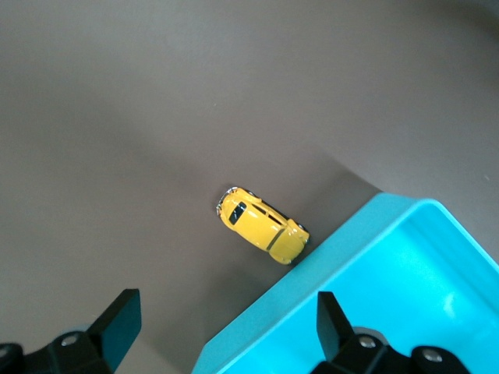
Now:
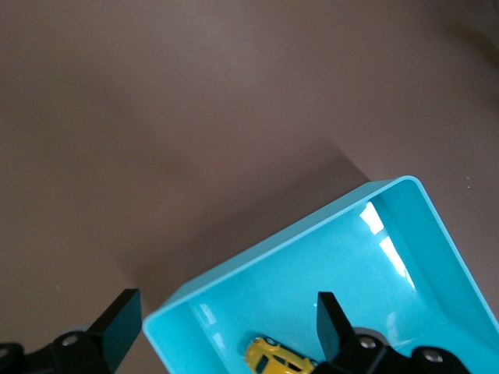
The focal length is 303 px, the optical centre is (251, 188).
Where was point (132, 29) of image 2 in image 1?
[73, 98]
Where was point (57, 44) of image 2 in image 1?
out of view
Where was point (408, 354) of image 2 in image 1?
on the gripper
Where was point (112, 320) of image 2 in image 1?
on the gripper
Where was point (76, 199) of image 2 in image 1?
[65, 288]
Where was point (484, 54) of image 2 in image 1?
[482, 31]
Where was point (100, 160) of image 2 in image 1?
[79, 245]
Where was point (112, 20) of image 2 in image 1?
[48, 92]
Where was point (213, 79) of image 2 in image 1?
[174, 132]
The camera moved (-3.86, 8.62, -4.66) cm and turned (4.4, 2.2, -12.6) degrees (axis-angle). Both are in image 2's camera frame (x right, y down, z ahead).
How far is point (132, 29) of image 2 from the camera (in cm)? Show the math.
In image 1: (73, 98)
Lens distortion: small
Without the rotation = (73, 98) rotated by (-4.4, -2.2, 12.6) degrees = (83, 83)
Shift in y = 83 - 29 = 54 px
Pixels from centre = 83 - 188 = -105 px
Depth = (focal length * move down - pixels from centre * move ahead) / shift = (303 * 8.62 - (-105) * (-4.66)) / 54 = (2611.86 - 489.3) / 54 = 2122.56 / 54 = 39.3 cm
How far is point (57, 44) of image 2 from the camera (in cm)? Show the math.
In image 1: out of view, so can't triangulate
Depth by eye: about 39.7 cm
